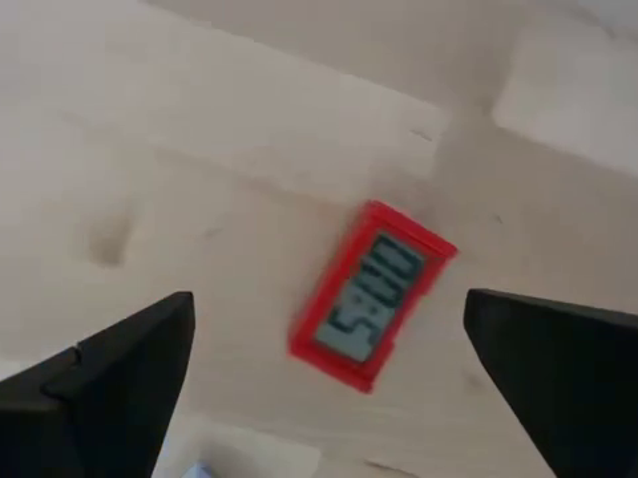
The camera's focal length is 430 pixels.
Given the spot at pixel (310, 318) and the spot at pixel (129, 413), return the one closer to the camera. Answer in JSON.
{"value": "spot at pixel (129, 413)"}
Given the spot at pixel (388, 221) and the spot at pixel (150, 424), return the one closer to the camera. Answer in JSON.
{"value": "spot at pixel (150, 424)"}
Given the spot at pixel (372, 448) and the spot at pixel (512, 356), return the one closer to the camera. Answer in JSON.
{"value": "spot at pixel (512, 356)"}
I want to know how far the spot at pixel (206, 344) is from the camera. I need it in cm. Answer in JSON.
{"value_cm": 16.5}
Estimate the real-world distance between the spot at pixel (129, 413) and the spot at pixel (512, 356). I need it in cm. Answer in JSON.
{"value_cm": 7.5}
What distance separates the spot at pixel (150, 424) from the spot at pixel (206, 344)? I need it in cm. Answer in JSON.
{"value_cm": 8.5}
